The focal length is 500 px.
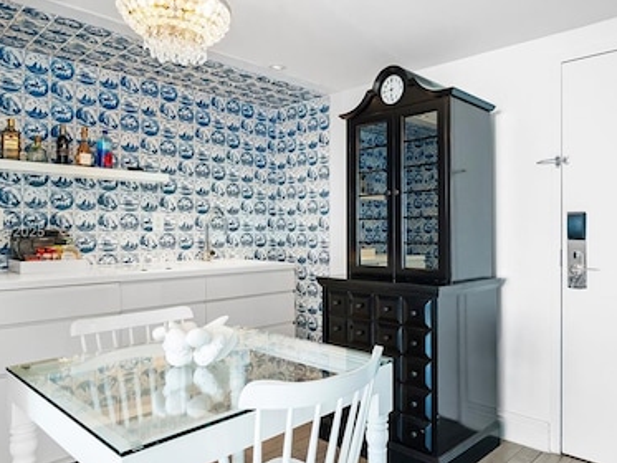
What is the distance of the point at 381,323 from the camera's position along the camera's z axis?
9.13 feet

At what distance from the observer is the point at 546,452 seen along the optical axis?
2774 mm

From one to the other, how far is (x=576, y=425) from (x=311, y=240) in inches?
92.0

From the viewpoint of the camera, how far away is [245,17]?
2.74 metres

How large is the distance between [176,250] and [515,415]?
2.62 meters

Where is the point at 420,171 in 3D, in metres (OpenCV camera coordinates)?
(0.65, -0.34, 2.81)

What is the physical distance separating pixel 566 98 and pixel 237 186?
257 cm

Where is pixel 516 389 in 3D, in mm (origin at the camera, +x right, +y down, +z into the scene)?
(1272, 962, 2931)

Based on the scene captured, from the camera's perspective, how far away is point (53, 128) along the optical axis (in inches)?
131

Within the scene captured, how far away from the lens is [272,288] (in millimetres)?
3782

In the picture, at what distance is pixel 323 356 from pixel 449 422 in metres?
1.10

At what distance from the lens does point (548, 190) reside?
2.80 m

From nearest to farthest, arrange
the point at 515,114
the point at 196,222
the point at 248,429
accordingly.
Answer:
1. the point at 248,429
2. the point at 515,114
3. the point at 196,222

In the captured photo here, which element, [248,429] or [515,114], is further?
[515,114]

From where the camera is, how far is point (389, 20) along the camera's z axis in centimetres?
270

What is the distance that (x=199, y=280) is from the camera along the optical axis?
3327mm

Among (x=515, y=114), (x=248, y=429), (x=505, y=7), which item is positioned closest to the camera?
(x=248, y=429)

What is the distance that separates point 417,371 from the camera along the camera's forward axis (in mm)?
2605

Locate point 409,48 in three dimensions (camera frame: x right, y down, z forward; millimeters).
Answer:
(641, -1145, 3099)

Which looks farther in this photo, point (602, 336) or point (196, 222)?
point (196, 222)

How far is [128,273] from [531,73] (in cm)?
265

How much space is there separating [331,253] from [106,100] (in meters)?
1.93
